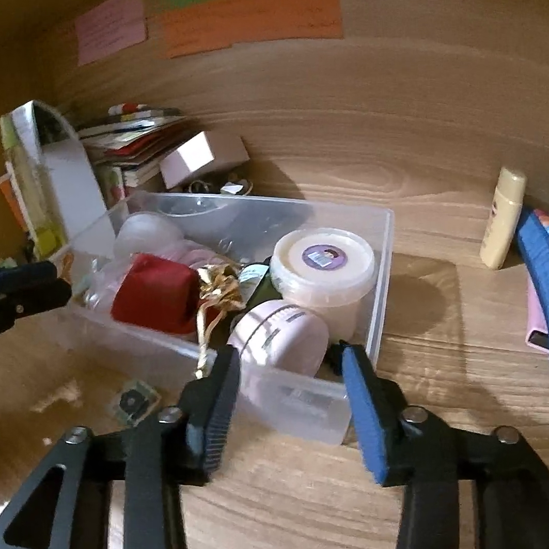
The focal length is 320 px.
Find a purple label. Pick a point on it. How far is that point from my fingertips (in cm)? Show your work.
Where the fingertips would meet: at (291, 364), depth ≈ 12.9 cm
Purple label: at (323, 263), depth ≈ 20.0 cm
Forward = object depth - fingertip depth = 20.0 - 12.9 = 7.1 cm
Right of the fingertips ≈ 2.1 cm
Down from the fingertips ≈ -4.4 cm
Straight-line distance = √(forward² + right² + down²) = √(7.1² + 2.1² + (-4.4)²) = 8.6 cm
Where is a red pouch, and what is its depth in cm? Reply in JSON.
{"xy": [157, 291], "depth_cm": 17.2}
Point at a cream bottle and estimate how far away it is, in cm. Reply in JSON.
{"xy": [504, 217], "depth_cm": 24.3}
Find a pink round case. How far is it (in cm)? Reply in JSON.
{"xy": [279, 333], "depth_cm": 15.8}
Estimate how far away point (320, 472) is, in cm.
15.6
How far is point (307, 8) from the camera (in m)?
0.230
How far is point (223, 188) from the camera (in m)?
0.322
